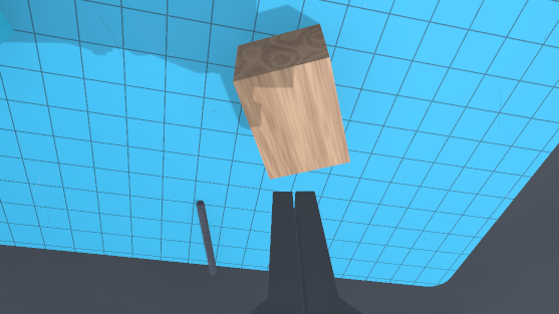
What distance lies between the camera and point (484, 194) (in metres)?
0.233

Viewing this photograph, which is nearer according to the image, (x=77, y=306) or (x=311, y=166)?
(x=311, y=166)

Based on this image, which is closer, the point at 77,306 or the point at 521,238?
the point at 521,238

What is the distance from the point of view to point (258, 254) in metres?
0.263

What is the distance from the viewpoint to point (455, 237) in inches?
10.12

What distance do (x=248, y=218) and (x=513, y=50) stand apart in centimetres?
16.3

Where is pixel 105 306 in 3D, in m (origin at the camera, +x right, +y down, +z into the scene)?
(-0.133, 0.114, 0.301)

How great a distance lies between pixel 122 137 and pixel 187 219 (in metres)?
0.066

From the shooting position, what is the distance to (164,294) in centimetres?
29.3

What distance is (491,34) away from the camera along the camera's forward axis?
17.1 cm

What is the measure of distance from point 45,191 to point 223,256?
0.371ft

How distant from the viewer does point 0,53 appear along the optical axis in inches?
6.70

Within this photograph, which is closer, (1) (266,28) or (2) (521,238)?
(1) (266,28)

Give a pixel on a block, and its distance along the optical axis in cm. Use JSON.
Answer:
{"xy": [291, 101], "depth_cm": 15.1}

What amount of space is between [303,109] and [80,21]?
0.099 meters

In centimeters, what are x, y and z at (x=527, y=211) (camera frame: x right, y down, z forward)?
(15.4, 3.4, 24.6)

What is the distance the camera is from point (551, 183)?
9.11 inches

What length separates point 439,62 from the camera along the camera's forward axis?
0.179m
